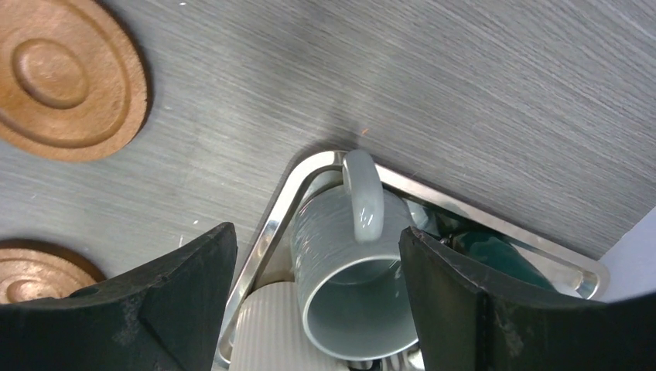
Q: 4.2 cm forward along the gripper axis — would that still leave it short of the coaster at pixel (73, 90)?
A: yes
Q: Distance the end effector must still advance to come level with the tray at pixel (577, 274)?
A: 6.7 cm
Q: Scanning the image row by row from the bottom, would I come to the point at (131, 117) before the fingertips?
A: no
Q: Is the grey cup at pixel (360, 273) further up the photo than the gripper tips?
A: no
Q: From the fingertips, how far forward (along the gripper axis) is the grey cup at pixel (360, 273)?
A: 4.9 cm
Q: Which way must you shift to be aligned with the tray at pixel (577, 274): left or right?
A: right
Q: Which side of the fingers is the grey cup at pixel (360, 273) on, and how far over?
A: 3.5 cm to the right
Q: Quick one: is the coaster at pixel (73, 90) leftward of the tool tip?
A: yes
